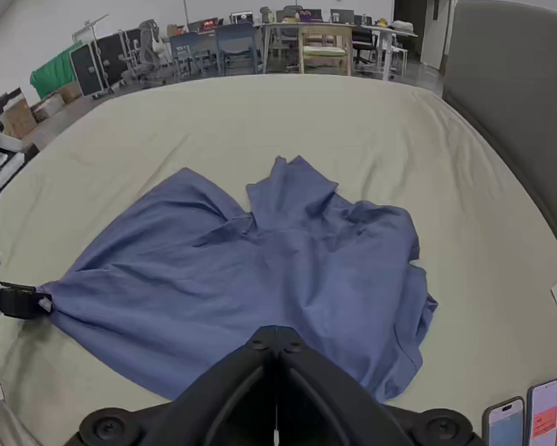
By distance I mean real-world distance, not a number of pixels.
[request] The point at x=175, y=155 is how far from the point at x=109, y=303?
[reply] 0.38 m
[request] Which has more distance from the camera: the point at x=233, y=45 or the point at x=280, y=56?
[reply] The point at x=280, y=56
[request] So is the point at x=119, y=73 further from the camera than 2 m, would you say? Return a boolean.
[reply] True
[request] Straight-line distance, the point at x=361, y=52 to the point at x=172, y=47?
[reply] 3.03 m
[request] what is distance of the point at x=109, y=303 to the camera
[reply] 0.28 m
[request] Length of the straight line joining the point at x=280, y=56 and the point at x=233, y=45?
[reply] 1.85 m
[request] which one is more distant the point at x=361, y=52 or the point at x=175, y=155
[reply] The point at x=361, y=52
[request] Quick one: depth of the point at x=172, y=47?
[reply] 2.60 m
